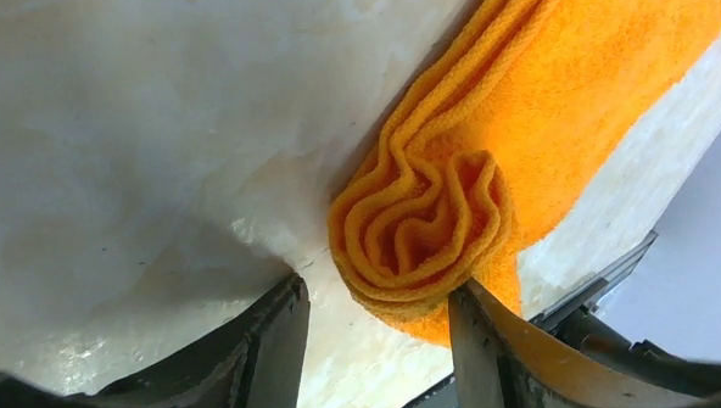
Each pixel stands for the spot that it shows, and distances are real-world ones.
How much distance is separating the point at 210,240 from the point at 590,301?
20.78 inches

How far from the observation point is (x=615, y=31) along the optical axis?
166 mm

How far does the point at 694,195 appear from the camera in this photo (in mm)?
708

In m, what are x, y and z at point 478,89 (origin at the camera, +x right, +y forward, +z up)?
(0.030, 0.132, 0.029)

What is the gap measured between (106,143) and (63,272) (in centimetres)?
2.6

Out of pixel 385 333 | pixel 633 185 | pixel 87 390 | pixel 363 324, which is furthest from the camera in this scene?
pixel 633 185

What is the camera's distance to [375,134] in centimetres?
13.7

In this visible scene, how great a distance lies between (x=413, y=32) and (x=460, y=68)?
1.5cm

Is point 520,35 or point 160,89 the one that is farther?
point 520,35

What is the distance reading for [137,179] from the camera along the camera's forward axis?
0.313 feet

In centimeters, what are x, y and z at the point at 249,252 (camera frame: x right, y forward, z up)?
(-2.7, 12.9, -1.2)

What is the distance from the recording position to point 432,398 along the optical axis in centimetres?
35.0

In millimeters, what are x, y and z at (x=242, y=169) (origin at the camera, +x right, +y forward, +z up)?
(-25, 112, 7)

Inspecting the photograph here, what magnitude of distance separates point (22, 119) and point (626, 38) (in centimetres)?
17.5

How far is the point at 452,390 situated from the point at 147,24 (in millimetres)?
348

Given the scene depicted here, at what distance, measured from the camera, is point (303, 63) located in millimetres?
107

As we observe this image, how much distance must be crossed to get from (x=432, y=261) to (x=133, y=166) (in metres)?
0.070

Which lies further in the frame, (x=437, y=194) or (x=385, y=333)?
(x=385, y=333)

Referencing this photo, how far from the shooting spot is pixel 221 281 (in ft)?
0.420

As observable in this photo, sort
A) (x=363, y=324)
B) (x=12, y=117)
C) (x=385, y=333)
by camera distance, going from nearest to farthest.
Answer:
(x=12, y=117) < (x=363, y=324) < (x=385, y=333)

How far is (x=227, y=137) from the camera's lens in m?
0.104

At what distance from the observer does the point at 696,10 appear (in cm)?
20.1

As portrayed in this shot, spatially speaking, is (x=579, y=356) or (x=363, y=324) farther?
(x=363, y=324)
